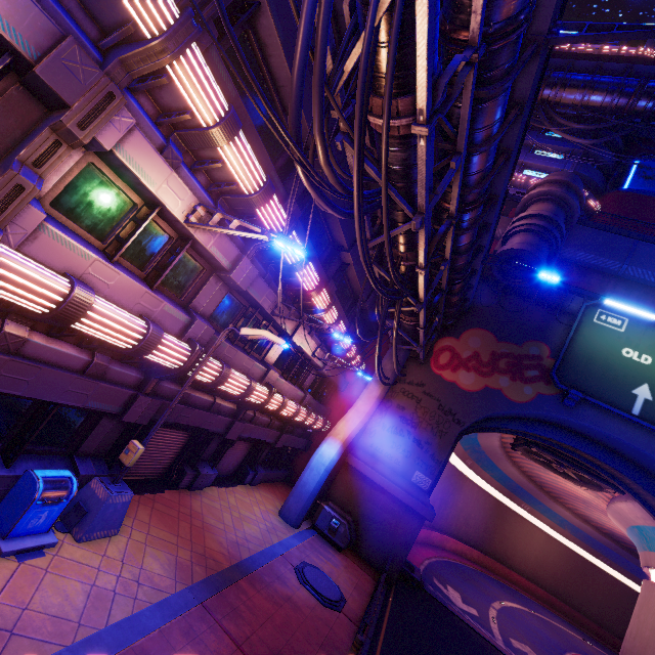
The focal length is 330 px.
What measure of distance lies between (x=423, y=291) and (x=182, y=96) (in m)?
9.04

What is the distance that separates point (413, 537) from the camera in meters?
16.6

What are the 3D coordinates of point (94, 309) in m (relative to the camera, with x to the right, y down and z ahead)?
(-4.46, -0.34, 6.27)

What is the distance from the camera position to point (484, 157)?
9492 mm

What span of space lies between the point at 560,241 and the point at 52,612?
2341cm

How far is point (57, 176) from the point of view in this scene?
5.73 meters

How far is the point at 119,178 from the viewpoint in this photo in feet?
21.7

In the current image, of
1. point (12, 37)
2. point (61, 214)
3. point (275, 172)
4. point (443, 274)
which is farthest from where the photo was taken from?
point (443, 274)

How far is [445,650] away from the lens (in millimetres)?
13469

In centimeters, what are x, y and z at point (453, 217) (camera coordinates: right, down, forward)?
(425, -370, 1102)

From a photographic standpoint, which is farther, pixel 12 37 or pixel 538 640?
pixel 538 640

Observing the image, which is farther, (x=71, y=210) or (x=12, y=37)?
(x=71, y=210)

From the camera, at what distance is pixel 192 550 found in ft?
30.5

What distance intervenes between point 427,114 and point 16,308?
795 cm

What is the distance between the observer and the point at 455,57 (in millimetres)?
6348

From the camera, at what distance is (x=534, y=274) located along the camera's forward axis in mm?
17328

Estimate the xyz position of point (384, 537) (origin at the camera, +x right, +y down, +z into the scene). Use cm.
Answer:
(294, 1090, 1697)

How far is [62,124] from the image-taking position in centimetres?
490

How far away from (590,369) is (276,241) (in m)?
18.9

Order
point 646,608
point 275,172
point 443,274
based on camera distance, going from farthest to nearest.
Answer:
1. point 646,608
2. point 443,274
3. point 275,172

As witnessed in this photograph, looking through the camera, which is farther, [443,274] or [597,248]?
[597,248]

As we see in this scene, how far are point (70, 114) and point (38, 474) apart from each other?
6.60 m

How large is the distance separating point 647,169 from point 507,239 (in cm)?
2802
